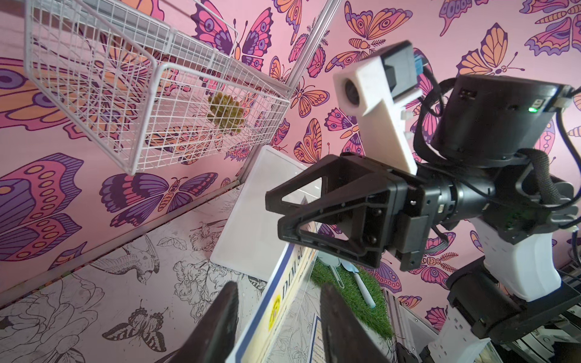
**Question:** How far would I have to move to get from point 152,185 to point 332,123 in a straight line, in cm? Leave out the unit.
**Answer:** 60.1

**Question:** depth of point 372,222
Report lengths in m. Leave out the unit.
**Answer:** 0.155

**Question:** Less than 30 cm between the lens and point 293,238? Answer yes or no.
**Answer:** Yes

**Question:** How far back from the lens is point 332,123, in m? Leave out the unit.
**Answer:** 0.756

